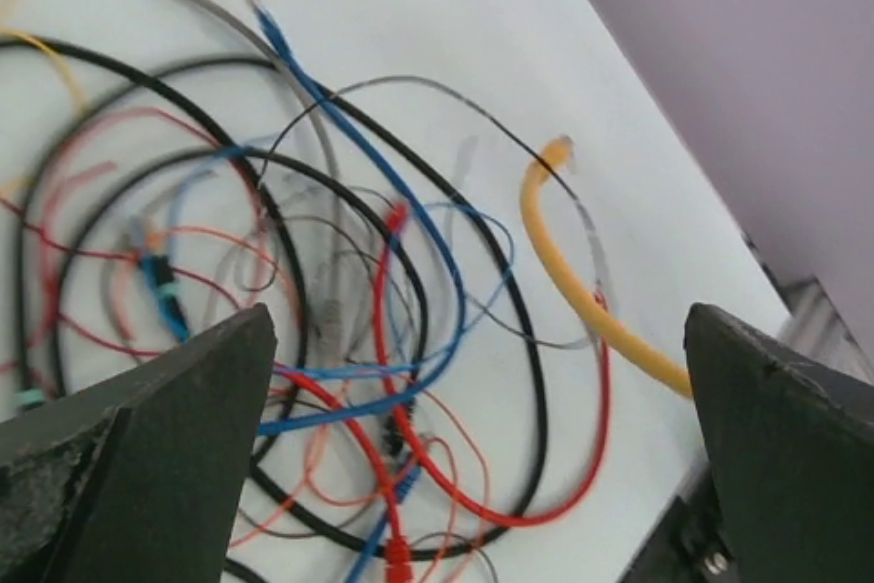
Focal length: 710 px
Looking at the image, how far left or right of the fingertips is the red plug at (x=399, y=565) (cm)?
4.2cm left

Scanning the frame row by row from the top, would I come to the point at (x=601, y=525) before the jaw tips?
no

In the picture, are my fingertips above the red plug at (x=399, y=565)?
yes

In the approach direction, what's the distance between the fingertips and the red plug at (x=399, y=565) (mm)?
20mm

